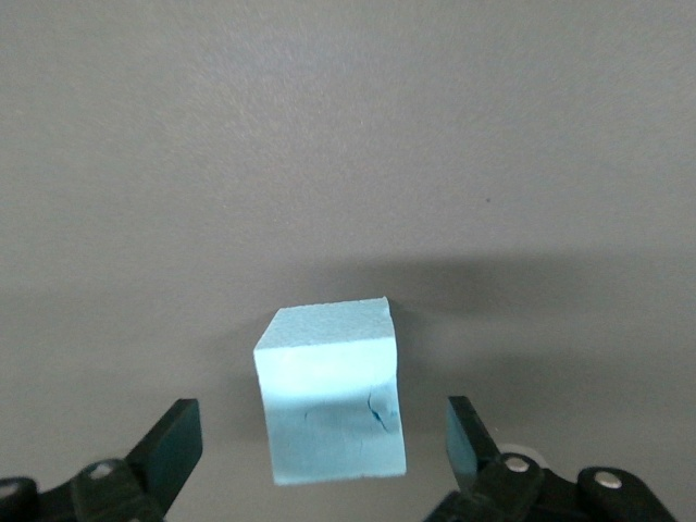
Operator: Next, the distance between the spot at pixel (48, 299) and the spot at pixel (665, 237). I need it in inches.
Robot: 12.8 in
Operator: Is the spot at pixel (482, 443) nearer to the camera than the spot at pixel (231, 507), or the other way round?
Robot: The spot at pixel (482, 443)
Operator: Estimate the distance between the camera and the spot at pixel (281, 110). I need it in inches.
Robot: 8.1 in
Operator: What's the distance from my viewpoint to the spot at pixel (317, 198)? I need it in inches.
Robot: 8.4 in
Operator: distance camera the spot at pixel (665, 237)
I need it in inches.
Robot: 8.3 in
